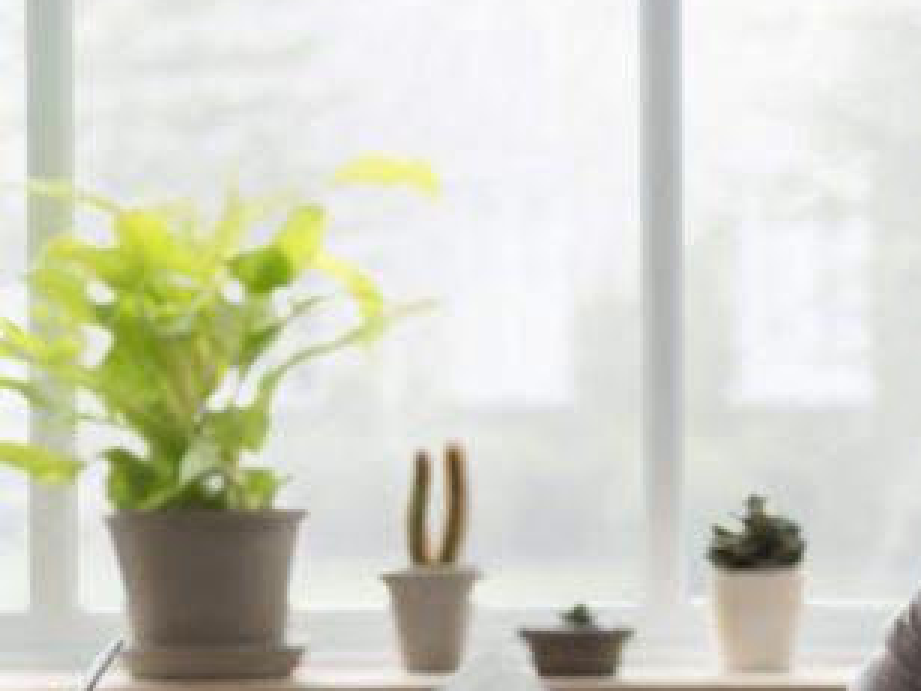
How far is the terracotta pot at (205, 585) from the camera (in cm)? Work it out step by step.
Edge pixels: (106, 521), (303, 521)
Physical size ≈ 22.0 cm
Apparent size = 303 - 106 = 197 px
Focal length ≈ 2330 px
Distance = focal length · physical size / apparent size = 2330 · 22.0 / 197 = 260.2 cm
